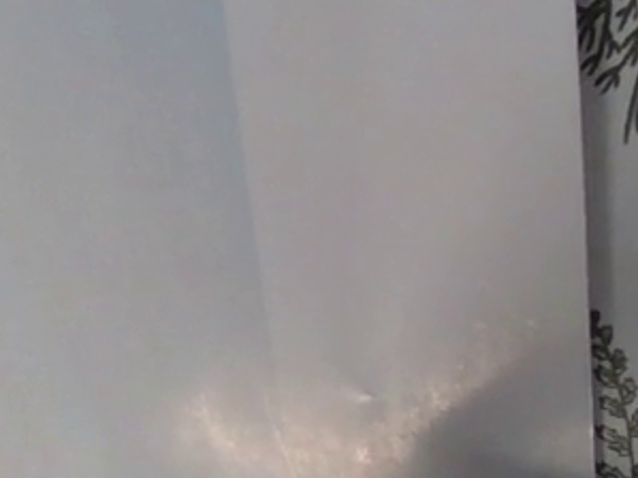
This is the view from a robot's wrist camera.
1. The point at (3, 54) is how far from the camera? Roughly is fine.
~4 inches
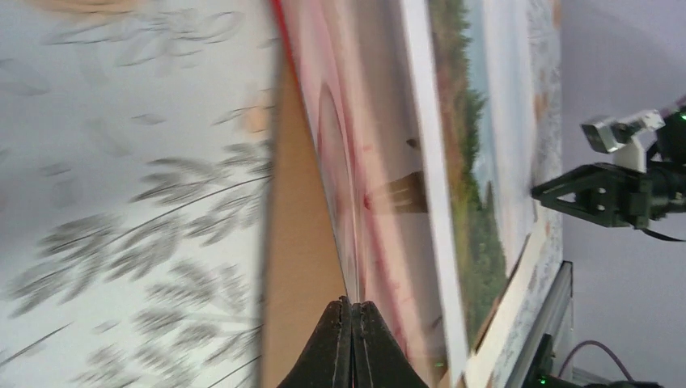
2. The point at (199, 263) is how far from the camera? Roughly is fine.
~5 inches
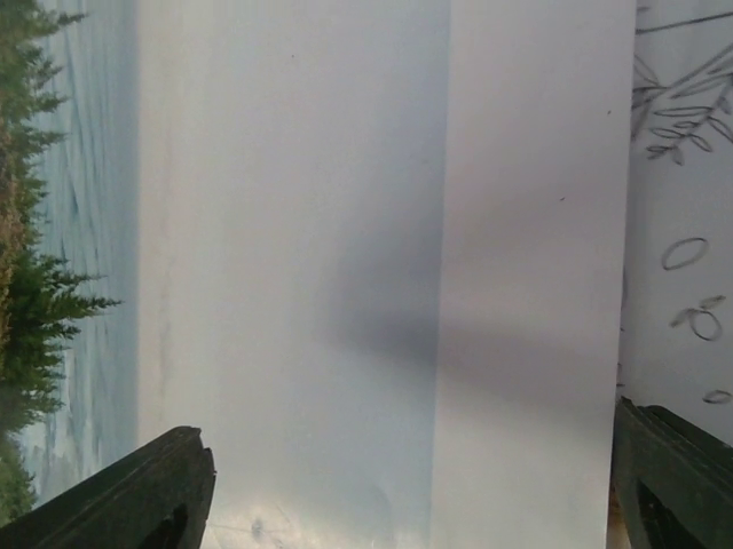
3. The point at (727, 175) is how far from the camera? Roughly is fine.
~3 inches
